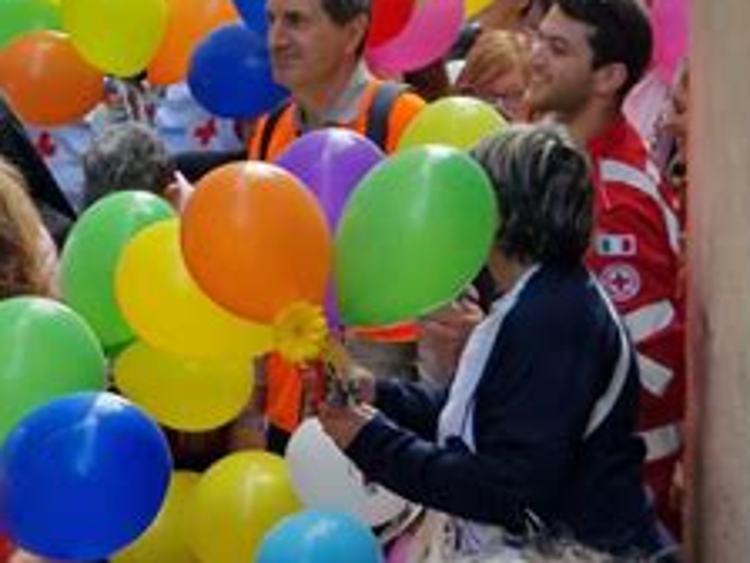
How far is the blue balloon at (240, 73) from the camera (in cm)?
783.2
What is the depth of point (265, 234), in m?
5.59
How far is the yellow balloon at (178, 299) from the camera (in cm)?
582.8
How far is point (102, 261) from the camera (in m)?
6.11
